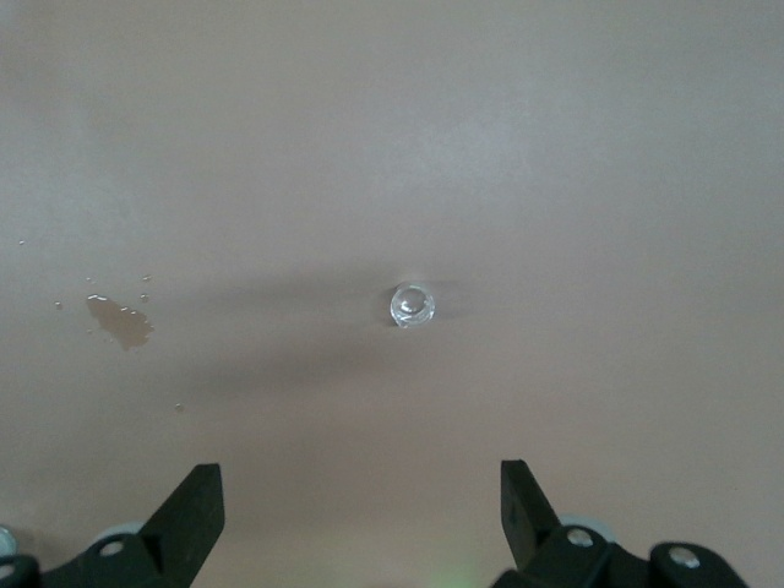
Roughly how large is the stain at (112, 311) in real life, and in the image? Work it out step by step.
Physical size ≈ 8.9 cm
Edges: (94, 294), (145, 342)
Size in pixels = √((145 - 94)² + (342 - 294)²) = 70 px
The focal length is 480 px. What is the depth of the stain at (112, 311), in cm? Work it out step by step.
Distance from the camera = focal length · physical size / size in pixels = 480 · 8.9 / 70 = 61.0 cm
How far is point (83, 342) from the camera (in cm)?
62.2
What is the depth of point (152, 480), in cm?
66.0
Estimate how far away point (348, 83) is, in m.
0.559
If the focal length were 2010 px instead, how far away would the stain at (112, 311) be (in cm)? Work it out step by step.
Distance from the camera = focal length · physical size / size in pixels = 2010 · 8.9 / 70 = 255.6 cm
